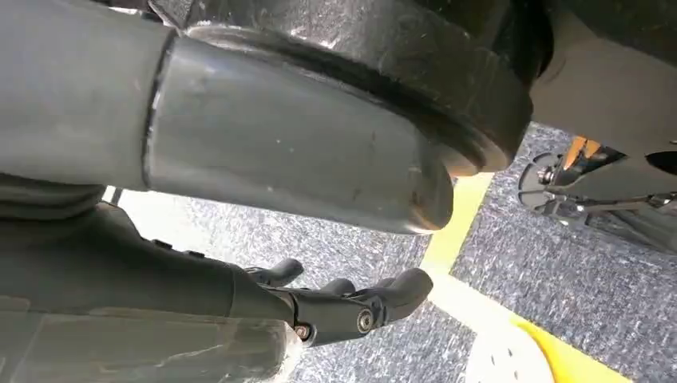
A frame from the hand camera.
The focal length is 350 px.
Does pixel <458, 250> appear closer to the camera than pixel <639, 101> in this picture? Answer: no
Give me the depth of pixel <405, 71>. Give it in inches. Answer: 3 in
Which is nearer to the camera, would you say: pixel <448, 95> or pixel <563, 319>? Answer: pixel <448, 95>
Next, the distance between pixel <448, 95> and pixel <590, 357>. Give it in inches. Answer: 20 in
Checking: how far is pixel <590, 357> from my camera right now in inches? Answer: 17 in
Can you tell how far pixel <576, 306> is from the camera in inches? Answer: 18 in
